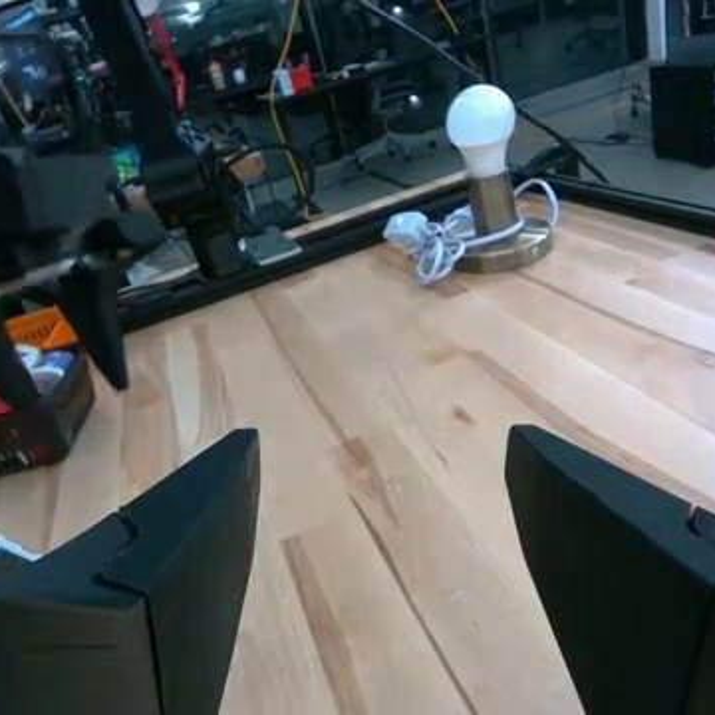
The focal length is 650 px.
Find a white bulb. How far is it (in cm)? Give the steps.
Pixel: (483, 110)
Edge pixels: (481, 84), (481, 177)
Span in pixels = 177 - 84 = 93 px
Actual span ≈ 8.1 cm
Depth = focal length × actual span / span in pixels = 650 × 8.1 / 93 = 56.6 cm
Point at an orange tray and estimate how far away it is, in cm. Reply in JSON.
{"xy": [36, 328], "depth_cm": 62.7}
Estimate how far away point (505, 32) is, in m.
4.418
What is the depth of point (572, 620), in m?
0.084
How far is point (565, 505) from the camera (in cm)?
8.5
